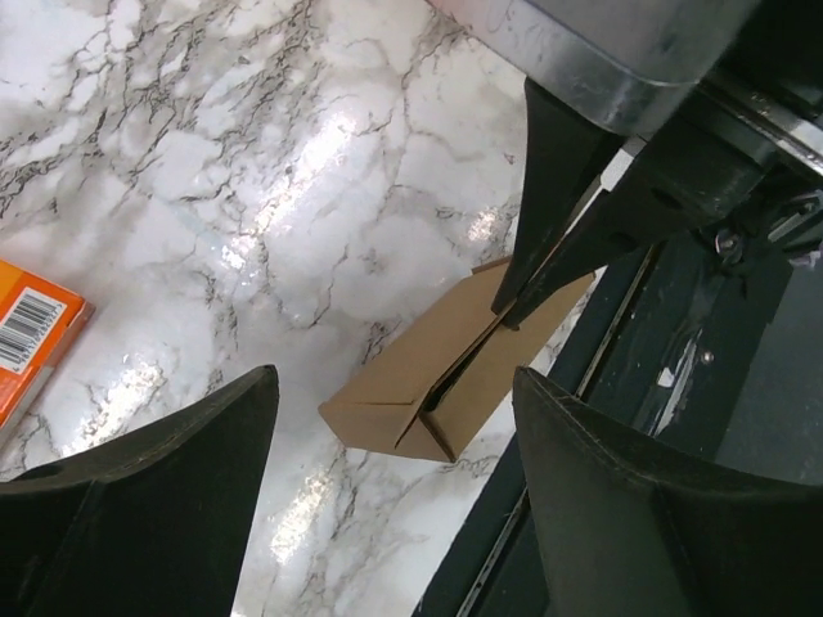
> Swiping the orange packet at <26, 334> away from the gripper: left or right, from the camera's view?
left
> Should someone who says the orange packet at <26, 334> appears left of the gripper in the wrist camera view be corrected?
no
